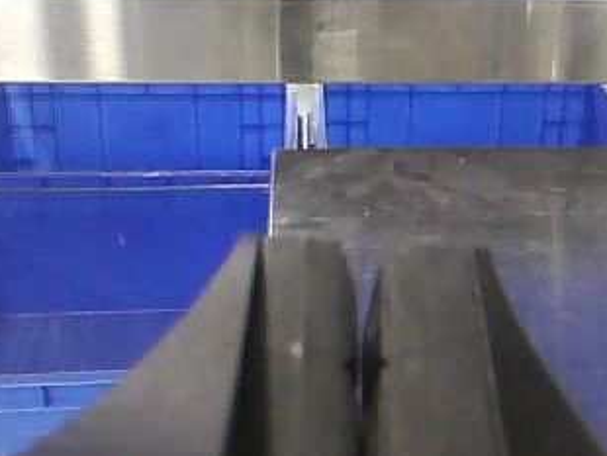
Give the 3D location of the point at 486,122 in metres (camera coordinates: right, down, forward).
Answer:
(0.239, -0.137, 1.246)

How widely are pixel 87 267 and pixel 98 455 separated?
1132 mm

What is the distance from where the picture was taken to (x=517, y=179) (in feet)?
1.910

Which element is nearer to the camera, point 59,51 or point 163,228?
point 59,51

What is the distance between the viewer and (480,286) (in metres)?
0.107

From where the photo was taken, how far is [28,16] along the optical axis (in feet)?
1.875

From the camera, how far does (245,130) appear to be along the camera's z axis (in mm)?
1261

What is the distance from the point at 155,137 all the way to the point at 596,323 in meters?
0.888

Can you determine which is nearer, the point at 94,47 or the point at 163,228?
the point at 94,47

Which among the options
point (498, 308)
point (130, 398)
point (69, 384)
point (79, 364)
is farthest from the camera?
point (79, 364)

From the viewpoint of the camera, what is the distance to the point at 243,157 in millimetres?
1280

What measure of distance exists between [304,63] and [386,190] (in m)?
0.098

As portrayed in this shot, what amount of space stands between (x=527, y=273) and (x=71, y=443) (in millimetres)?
444

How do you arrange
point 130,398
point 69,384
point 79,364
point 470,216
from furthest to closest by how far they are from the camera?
point 79,364 > point 69,384 > point 470,216 > point 130,398

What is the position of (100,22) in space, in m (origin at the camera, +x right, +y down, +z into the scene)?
(-0.122, -0.123, 0.576)

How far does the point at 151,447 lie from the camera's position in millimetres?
77

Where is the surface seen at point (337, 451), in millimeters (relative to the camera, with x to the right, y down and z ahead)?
(3, 19, 89)

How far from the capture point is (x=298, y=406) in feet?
0.307

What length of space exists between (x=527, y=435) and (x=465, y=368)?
1.1 centimetres

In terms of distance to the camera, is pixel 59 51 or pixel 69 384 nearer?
pixel 59 51

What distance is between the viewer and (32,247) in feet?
3.816

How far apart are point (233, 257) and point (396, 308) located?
21mm

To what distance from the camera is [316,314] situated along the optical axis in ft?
0.345
